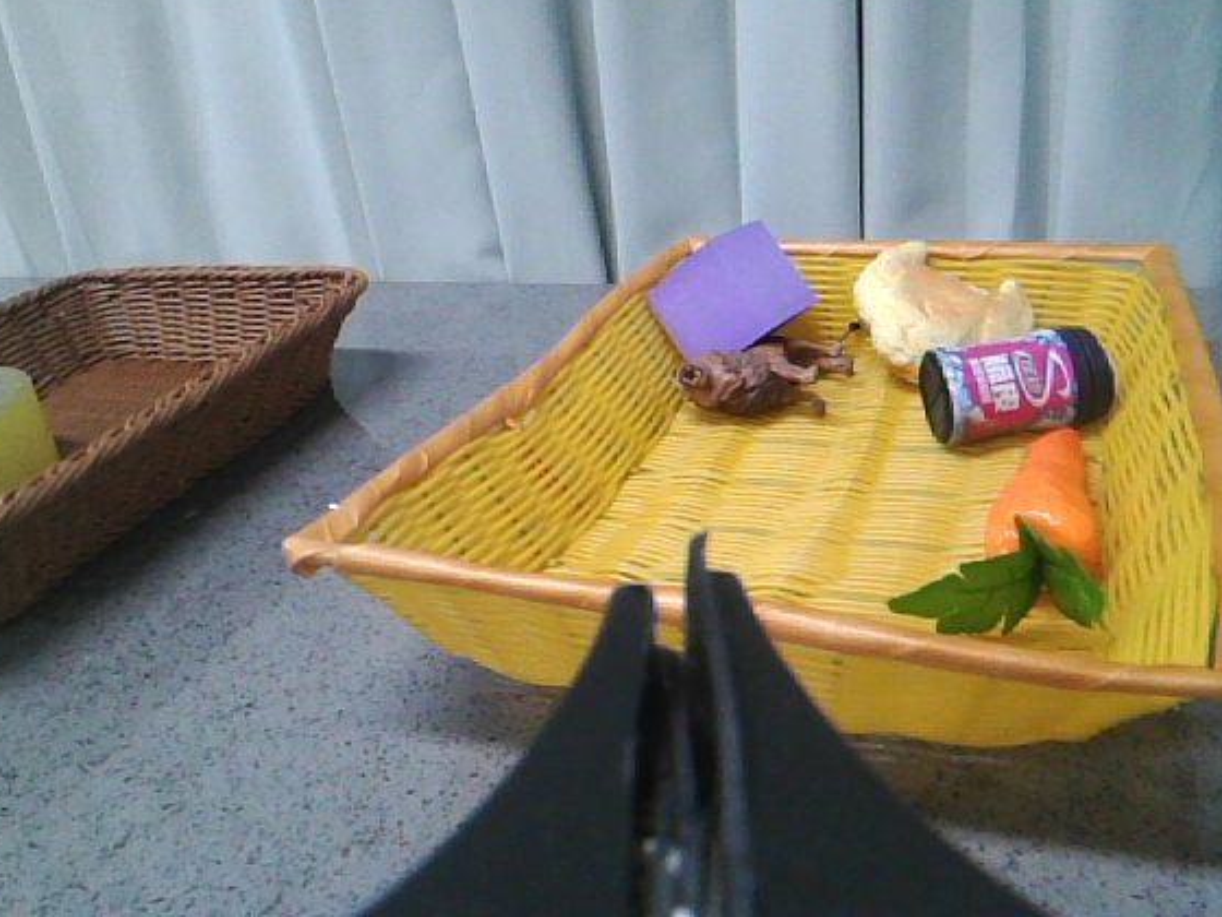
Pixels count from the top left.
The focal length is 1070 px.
Split the photo with one vertical cut so the purple block at (x=740, y=284) and the toy carrot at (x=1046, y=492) land in different parts: is the toy carrot in the left or right part?
right
When the purple block at (x=740, y=284) is pulled away from the toy carrot, which side of the purple block at (x=740, y=284) goes last, right or left?
right
If you moved straight from the lens to each object at the same pace, which trip, to the purple block at (x=740, y=284) or the toy carrot, would be quicker?
the toy carrot
Advising a photographer using on-camera flash on two matching objects: which risks being overexposed, the toy carrot or the purple block at (x=740, y=284)?
the toy carrot
Tearing strips off a print of this image starting at its bottom, which of the toy carrot or the purple block at (x=740, y=284) is torn away first?
the toy carrot
